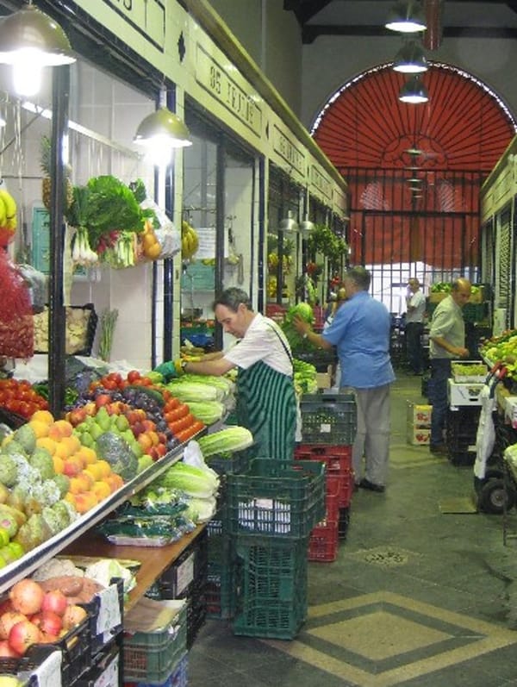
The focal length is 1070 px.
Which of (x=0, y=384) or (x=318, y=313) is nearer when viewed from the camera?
(x=0, y=384)

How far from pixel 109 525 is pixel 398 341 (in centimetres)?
1990

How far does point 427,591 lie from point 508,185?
10.2 metres

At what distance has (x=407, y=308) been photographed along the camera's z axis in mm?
22312

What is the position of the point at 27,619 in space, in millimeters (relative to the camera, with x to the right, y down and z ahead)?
(-665, 792, 3086)

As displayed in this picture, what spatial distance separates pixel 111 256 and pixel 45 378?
3.16ft

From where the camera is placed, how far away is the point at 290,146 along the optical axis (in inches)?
535

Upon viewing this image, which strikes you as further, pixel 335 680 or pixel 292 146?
pixel 292 146

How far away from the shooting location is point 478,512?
28.5 ft

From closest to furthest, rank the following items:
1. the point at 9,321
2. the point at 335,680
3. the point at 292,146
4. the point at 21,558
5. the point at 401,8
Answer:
the point at 21,558 < the point at 9,321 < the point at 335,680 < the point at 401,8 < the point at 292,146

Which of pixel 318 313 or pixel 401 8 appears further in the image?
pixel 318 313

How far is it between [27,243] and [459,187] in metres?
18.1

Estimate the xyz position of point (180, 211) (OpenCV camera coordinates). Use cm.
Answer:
(-53, -90, 732)

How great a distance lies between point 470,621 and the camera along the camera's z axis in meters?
5.95

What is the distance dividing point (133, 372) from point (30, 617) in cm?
284

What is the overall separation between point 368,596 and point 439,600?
1.36ft

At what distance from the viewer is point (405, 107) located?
915 inches

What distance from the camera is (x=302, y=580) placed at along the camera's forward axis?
569 cm

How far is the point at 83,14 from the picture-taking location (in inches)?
205

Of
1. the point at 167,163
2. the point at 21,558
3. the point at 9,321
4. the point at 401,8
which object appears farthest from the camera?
the point at 401,8

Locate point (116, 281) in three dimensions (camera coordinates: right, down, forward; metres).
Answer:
(-0.93, -0.41, 7.03)

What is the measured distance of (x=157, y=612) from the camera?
418 cm

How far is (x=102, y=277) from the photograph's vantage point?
7.01 m
